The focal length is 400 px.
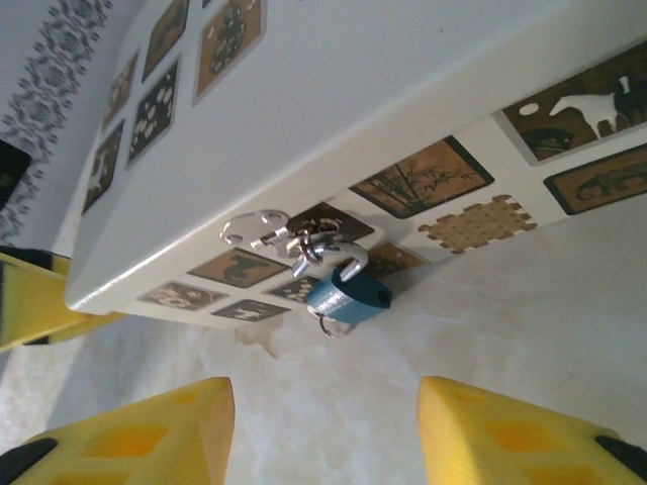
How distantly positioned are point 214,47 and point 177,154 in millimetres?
38

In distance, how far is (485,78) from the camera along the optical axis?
0.228 feet

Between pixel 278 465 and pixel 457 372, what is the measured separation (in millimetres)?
93

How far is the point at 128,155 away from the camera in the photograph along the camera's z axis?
0.164m

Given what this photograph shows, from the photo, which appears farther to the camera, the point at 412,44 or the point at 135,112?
the point at 135,112

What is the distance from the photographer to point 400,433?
139 mm

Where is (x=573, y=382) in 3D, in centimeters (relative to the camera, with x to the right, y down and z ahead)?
(6.9, 3.8, 10.9)

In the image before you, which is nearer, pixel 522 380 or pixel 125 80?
pixel 522 380

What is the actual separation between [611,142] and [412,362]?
91 mm

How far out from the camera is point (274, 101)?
0.325 ft

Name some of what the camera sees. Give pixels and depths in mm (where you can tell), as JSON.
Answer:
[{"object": "metal hasp", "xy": [258, 230], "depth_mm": 110}, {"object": "small blue padlock", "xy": [347, 295], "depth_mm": 138}, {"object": "box", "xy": [354, 90], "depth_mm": 81}, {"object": "thin key ring", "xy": [329, 325]}]

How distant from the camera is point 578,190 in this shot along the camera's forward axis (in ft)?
0.357

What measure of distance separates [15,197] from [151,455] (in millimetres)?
703

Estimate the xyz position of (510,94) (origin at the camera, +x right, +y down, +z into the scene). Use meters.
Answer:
(0.035, -0.028, 0.073)

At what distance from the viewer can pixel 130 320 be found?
1.051ft

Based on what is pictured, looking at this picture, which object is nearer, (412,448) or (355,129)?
(355,129)

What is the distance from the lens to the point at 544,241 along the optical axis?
125 millimetres

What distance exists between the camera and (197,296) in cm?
15.9
